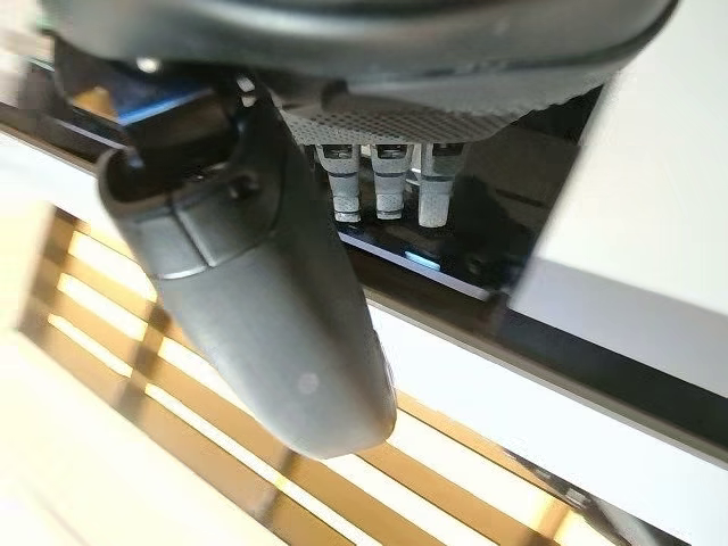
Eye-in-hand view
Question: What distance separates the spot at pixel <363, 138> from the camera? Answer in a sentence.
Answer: The spot at pixel <363, 138> appears at a camera distance of 8.2 cm.

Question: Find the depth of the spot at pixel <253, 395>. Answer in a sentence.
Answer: Relative to the camera, the spot at pixel <253, 395> sits at a depth of 7.5 cm.

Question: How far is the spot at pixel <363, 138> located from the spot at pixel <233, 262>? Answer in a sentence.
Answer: The actual distance between the spot at pixel <363, 138> and the spot at pixel <233, 262> is close to 4.5 cm.

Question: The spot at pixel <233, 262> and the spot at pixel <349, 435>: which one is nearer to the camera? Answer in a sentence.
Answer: The spot at pixel <233, 262> and the spot at pixel <349, 435> differ in depth, and the closer of them is the spot at pixel <233, 262>.

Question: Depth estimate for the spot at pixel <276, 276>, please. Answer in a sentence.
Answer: The camera sees the spot at pixel <276, 276> at a depth of 6.2 cm.

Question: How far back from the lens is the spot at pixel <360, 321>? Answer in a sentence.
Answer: From the viewpoint of this photo, the spot at pixel <360, 321> is 8.0 cm away.

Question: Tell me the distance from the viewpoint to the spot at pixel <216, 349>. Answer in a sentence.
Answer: The distance between the camera and the spot at pixel <216, 349> comes out to 6.8 cm.

